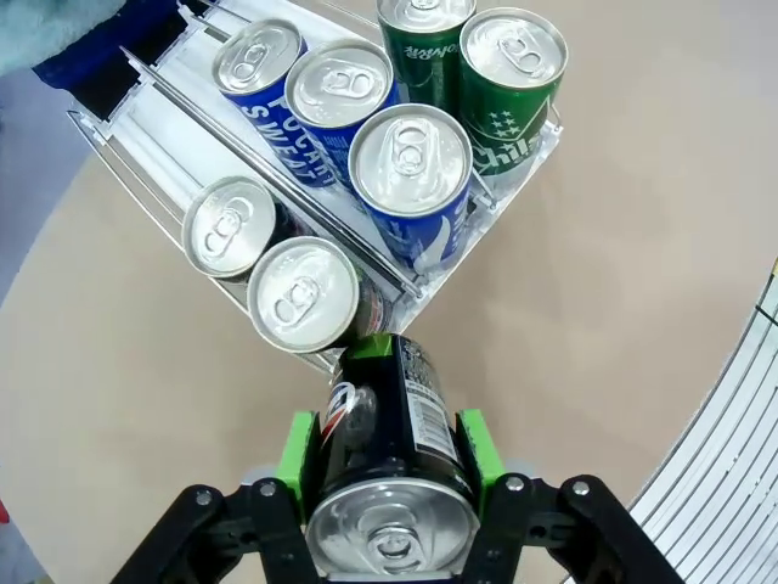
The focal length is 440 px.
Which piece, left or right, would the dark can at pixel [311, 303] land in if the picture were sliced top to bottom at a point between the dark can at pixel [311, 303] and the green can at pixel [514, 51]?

left

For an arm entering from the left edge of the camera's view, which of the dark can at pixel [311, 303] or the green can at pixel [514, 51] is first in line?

the dark can

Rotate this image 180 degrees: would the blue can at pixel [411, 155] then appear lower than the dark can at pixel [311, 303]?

yes

